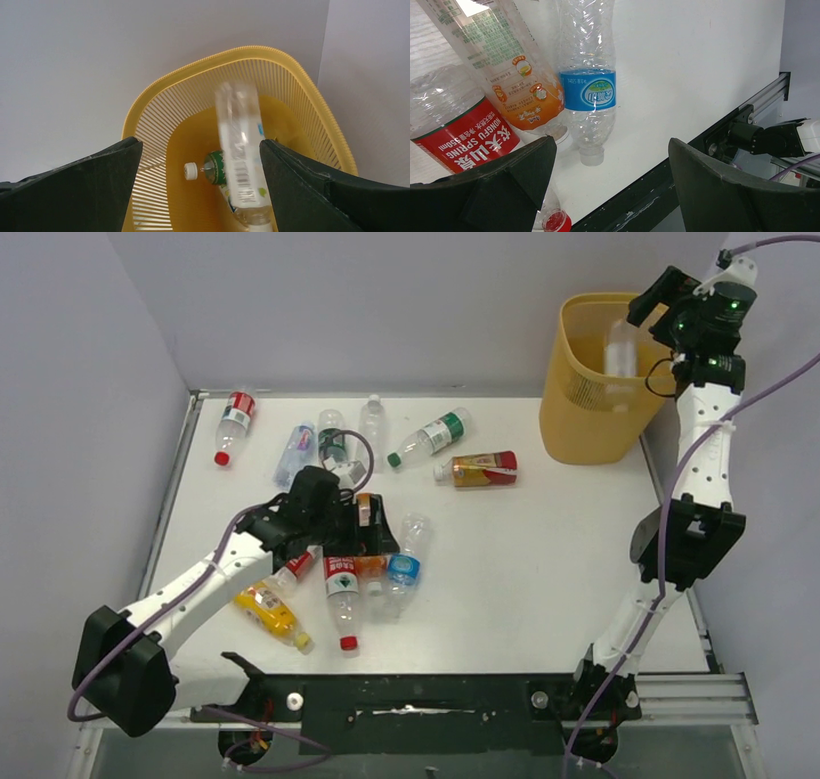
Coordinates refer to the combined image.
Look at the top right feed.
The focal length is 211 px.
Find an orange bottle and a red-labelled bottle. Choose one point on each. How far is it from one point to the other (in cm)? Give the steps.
Orange bottle: at (523, 96), depth ≈ 18.2 cm
Red-labelled bottle: at (464, 133), depth ≈ 16.8 cm
Difference in the image plane ≈ 5.2 cm
Depth difference = 18.2 - 16.8 = 1.4 cm
Total distance = √(difference in the image plane² + depth difference²) = √(5.2² + 1.4²) = 5.4 cm
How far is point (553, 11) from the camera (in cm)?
23.6
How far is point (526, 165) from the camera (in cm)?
10.3
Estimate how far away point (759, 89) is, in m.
0.561
